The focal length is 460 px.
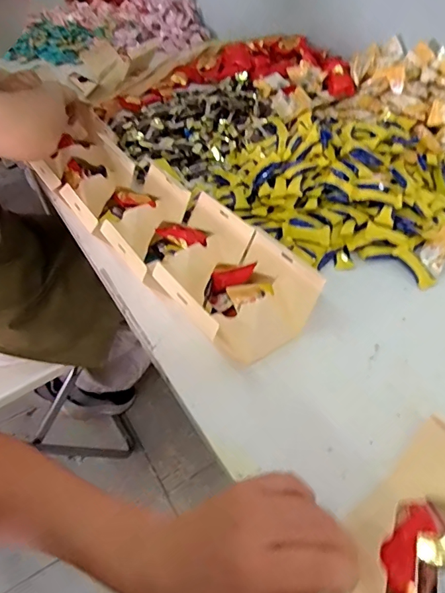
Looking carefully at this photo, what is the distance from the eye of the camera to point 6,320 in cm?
83.0

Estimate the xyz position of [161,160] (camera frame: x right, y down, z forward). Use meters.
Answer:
(-0.106, -0.239, 0.819)

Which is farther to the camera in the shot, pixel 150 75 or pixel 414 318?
pixel 150 75

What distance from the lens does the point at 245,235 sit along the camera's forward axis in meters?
0.586

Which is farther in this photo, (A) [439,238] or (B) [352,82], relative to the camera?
(B) [352,82]

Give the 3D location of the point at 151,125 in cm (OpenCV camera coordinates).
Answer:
(-13.7, -33.0, 89.7)

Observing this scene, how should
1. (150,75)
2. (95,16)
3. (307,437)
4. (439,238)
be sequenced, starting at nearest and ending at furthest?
(307,437), (439,238), (150,75), (95,16)

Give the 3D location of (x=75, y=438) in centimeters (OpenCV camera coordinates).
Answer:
(-37.4, 36.4, 119.7)

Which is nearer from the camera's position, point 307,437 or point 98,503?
point 98,503

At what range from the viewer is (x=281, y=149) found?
2.425 ft

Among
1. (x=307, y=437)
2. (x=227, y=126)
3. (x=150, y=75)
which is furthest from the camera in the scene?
(x=150, y=75)

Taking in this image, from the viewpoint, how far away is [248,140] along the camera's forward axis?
0.811 m

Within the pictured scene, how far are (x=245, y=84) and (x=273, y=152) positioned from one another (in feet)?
0.848

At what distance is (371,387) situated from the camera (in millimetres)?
470

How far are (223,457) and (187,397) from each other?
7.3cm

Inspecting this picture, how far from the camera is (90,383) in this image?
1.115 meters

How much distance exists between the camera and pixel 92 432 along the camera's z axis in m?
1.226

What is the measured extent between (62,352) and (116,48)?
95.9 centimetres

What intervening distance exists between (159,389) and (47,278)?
54.3 cm

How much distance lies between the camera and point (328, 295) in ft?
1.864

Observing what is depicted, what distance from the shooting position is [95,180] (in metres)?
0.714

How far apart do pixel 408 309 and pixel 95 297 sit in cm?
61.1

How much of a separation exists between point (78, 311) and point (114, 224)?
0.321 m
